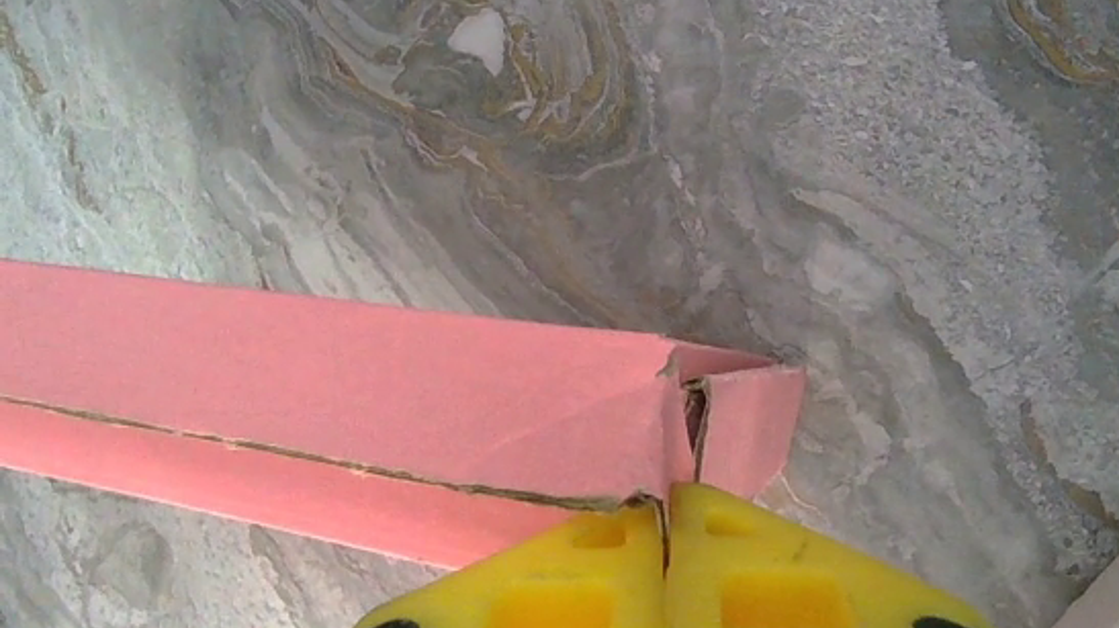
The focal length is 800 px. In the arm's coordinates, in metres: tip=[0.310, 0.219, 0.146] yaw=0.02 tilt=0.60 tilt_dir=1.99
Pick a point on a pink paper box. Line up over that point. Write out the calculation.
Pink paper box: at (416, 434)
Spot straight below the gripper: (756, 439)
Error right in the picture ≈ -0.028 m
Error up in the picture ≈ 0.012 m
Picture right, in the arm's axes = (cos(yaw), sin(yaw)) = (cos(0.02), sin(0.02)) = (1.000, 0.020)
Picture up, in the arm's axes = (-sin(yaw), cos(yaw)) = (-0.020, 1.000)
Move = error right × picture right + error up × picture up = -0.028 × (1.000, 0.020) + 0.012 × (-0.020, 1.000) = (-0.028, 0.011) m
Goal = tip + move = (0.310, 0.219) + (-0.028, 0.011) = (0.282, 0.230) m
Distance to move = √((-0.028)² + 0.011²) = 0.030 m
Lined up already (within 0.02 m)? 0.030 ≥ 0.02, so no
